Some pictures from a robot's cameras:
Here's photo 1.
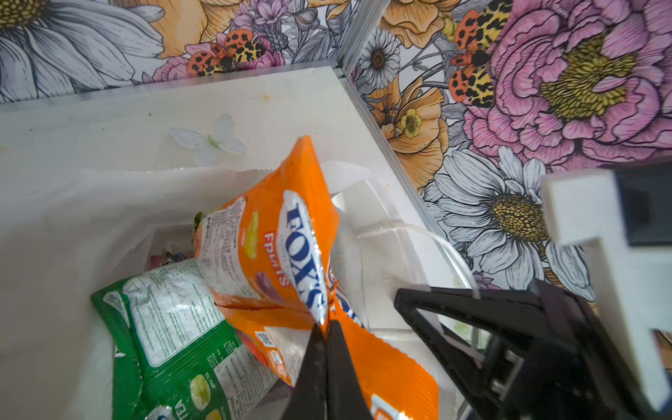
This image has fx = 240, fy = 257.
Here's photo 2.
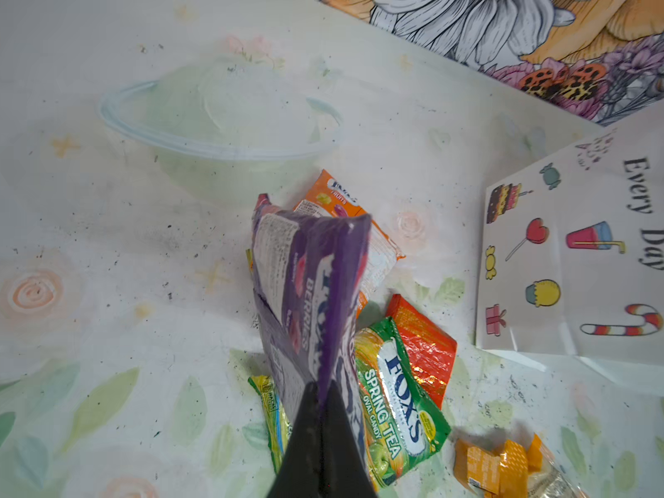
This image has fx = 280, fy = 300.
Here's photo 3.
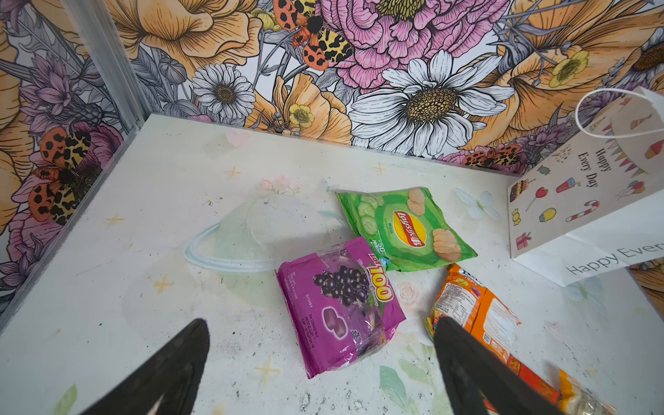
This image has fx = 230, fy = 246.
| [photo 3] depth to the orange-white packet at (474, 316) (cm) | 36.4 |
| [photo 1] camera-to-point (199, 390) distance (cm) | 15.3 |
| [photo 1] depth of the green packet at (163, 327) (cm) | 15.4 |
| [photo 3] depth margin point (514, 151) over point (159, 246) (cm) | 26.0 |
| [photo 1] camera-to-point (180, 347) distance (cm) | 15.5 |
